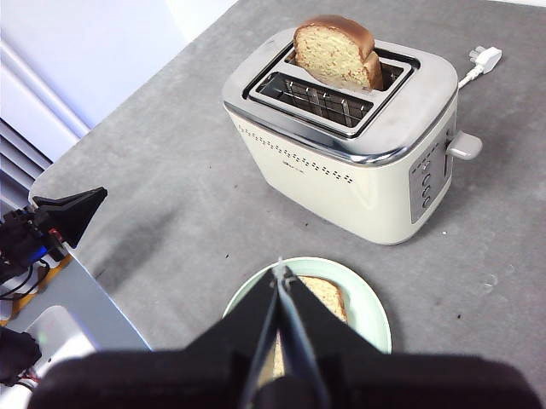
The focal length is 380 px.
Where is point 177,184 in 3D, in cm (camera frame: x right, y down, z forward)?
(-17.8, -3.3, 66.5)

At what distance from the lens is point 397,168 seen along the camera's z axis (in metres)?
0.354

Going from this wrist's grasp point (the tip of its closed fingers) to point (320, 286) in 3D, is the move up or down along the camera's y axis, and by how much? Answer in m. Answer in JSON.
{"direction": "down", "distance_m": 0.075}

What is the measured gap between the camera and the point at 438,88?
14.42 inches

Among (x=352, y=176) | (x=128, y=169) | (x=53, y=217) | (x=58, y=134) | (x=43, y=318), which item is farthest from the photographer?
(x=58, y=134)

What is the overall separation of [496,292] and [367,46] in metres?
0.296

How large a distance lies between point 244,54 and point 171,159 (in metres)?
0.300

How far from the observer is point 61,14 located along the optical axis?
124.1cm

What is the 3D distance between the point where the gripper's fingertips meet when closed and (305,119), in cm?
28.9

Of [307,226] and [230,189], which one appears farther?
[230,189]

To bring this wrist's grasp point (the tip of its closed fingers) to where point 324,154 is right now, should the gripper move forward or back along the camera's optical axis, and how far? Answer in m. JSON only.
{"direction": "forward", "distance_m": 0.243}

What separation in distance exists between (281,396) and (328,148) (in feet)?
1.032

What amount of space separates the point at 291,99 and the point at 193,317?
312 mm

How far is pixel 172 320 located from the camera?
1.699ft

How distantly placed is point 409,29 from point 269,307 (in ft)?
2.444

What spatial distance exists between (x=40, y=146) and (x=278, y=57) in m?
1.238

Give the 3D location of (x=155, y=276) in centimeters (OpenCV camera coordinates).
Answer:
(-18.3, 10.8, 56.8)

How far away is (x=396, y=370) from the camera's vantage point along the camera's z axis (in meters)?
0.055

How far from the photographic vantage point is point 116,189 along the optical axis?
2.310 feet

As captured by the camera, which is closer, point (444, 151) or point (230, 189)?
point (444, 151)

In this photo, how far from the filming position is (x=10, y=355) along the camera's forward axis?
0.509m

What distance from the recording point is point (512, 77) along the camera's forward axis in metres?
0.574

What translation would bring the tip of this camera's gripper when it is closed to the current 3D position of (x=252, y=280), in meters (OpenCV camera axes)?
(-0.037, 0.077, 0.377)

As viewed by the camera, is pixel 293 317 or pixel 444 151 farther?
pixel 444 151

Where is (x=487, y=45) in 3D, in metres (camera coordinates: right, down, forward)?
(0.337, -0.257, 0.628)

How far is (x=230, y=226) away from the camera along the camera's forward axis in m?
0.579

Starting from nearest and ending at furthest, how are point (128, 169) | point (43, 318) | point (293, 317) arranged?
point (293, 317)
point (43, 318)
point (128, 169)
